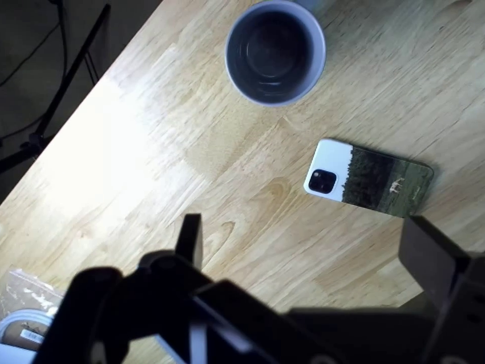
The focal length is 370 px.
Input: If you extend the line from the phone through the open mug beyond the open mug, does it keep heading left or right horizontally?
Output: left
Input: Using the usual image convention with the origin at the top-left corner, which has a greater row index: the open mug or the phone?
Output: the phone
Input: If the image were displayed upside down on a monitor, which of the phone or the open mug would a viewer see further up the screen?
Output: the phone
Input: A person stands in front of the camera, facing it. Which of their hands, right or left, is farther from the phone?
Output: right
